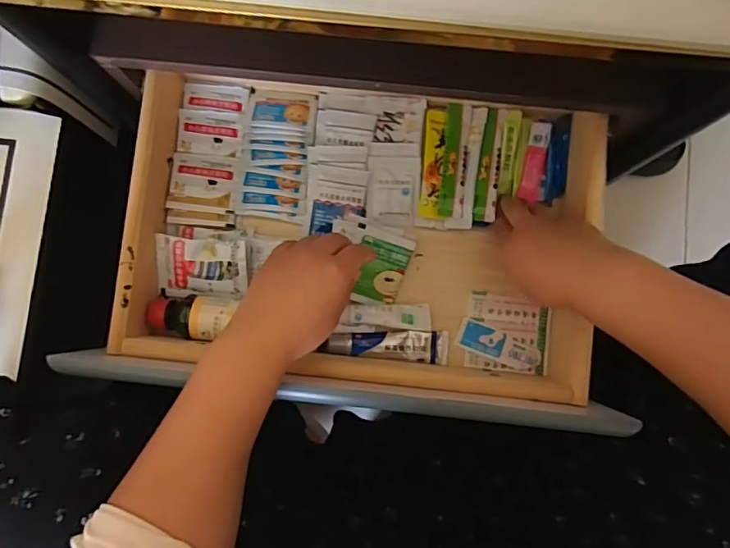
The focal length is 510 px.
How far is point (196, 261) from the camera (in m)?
0.481
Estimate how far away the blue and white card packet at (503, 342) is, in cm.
48.9
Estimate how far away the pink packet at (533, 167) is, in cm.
49.3
